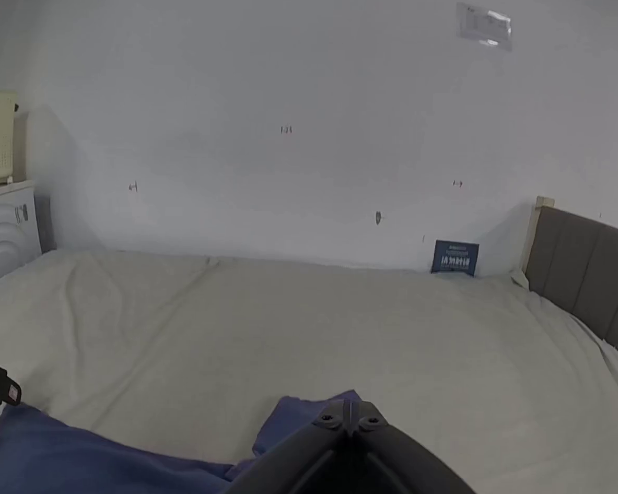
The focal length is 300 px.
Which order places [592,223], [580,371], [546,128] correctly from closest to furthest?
[580,371]
[592,223]
[546,128]

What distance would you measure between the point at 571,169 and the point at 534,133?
0.23 m

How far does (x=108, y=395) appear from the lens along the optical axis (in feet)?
1.21

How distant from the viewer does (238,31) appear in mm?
902

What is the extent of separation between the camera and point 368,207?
1012 mm

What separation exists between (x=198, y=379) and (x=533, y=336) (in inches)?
27.82

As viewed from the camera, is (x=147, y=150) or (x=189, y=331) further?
(x=147, y=150)

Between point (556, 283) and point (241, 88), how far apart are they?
122.8cm

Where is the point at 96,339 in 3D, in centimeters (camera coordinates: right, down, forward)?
(-45.0, 17.5, 50.4)

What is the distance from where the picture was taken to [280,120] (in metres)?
0.97

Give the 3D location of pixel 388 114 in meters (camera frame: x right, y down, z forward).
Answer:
(0.257, -0.455, 0.924)

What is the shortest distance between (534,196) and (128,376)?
4.388 ft

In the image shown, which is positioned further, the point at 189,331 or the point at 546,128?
the point at 546,128

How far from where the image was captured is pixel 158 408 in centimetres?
36.6

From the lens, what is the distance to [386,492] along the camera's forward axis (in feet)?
0.20

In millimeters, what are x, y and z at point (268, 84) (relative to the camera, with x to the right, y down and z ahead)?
(-155, -565, 946)

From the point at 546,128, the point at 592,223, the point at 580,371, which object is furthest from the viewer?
the point at 546,128

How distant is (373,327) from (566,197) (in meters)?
1.01

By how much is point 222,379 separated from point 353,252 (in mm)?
713

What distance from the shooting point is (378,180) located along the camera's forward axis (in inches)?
38.77

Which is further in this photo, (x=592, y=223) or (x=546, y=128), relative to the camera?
(x=546, y=128)

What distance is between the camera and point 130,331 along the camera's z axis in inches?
21.47

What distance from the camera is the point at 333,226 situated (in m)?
1.04
